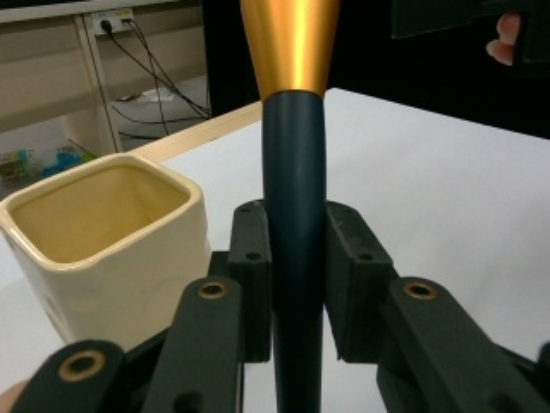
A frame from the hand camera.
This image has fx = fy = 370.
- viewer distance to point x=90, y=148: 184.2 cm
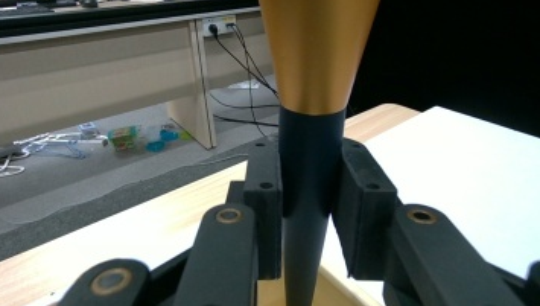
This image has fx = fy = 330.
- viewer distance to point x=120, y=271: 5.8 cm
